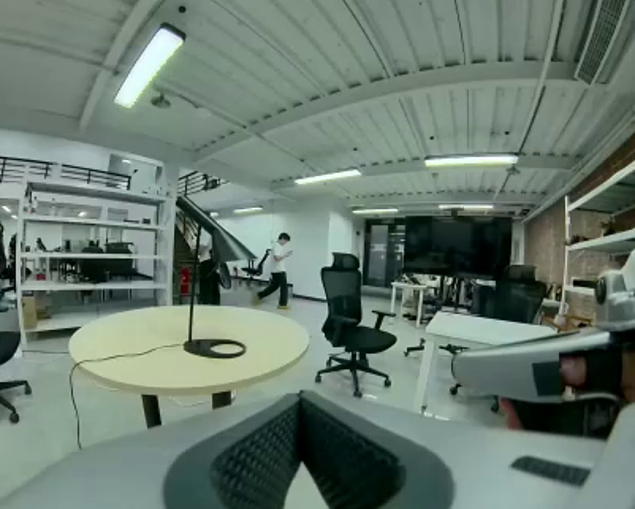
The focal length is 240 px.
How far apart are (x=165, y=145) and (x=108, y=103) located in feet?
4.37

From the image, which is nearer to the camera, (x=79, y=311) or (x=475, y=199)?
(x=79, y=311)

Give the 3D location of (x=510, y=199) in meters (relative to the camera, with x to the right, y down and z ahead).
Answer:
(4.558, -1.372, 4.854)

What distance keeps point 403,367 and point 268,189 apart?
15.484 feet

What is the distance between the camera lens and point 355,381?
1.97 metres

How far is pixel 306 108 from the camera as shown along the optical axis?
265.7cm

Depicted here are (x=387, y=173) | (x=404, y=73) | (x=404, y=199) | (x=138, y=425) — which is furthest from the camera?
(x=404, y=199)

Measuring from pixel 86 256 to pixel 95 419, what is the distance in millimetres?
2098

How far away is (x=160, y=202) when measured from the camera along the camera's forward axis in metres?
3.31

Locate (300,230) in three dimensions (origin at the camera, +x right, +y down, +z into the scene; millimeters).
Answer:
(-459, -638, 6355)

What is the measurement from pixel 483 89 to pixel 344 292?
260.5 cm

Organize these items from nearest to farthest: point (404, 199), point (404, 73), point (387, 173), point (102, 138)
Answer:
point (404, 73) → point (102, 138) → point (387, 173) → point (404, 199)

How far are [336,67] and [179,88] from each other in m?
1.74

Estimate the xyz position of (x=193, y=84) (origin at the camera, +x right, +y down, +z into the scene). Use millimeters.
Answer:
(-1331, -1928, 2197)

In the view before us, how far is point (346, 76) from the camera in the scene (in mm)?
2202

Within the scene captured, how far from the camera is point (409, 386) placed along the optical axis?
2.11 meters

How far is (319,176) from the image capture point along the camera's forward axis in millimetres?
4040

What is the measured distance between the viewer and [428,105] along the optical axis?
2.51m

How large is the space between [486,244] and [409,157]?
7.331 ft

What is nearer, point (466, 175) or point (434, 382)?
point (434, 382)

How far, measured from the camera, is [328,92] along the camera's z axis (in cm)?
248.3

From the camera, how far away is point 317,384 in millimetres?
2054

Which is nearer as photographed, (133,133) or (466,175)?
(133,133)
